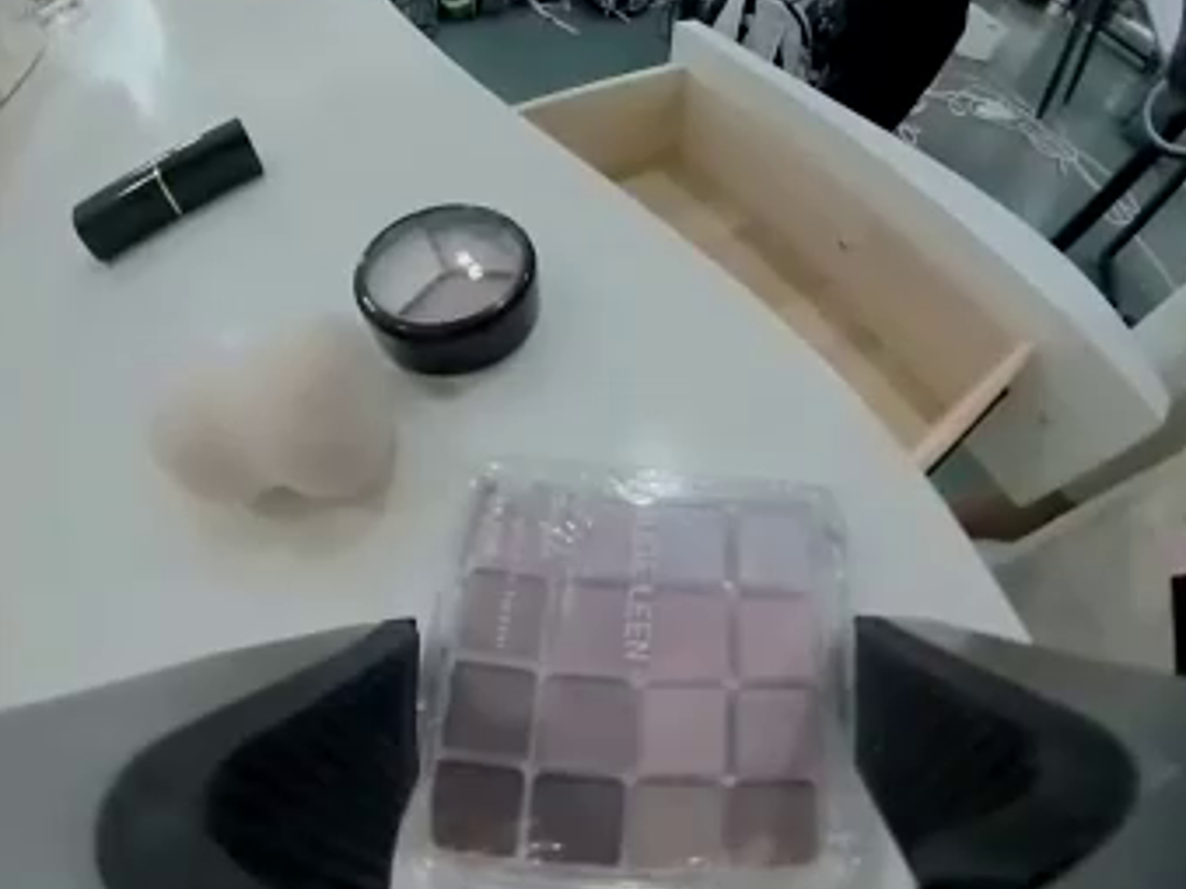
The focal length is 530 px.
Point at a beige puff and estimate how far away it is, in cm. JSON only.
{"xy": [299, 414], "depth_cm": 9.5}
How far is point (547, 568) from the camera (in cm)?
11.3
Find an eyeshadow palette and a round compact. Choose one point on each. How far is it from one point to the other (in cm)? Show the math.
Eyeshadow palette: pixel (631, 726), depth ≈ 9.7 cm
Round compact: pixel (446, 285), depth ≈ 13.3 cm
Gap in the image plane ≈ 10.7 cm
Depth gap = 13.3 − 9.7 = 3.6 cm
Distance = √(gap in the image plane² + depth gap²) = √(10.7² + 3.6²) = 11.3 cm
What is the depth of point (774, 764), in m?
0.093
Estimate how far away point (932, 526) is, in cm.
12.6
